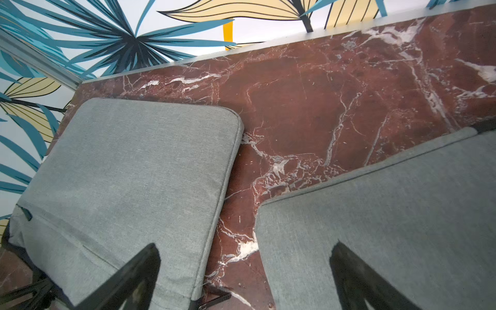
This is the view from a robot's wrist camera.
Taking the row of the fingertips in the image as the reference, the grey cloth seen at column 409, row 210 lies above it.
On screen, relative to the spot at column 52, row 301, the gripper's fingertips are higher.
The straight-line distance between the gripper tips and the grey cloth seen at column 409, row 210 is 154 mm.
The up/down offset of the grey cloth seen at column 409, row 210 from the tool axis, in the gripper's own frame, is 22 mm down.
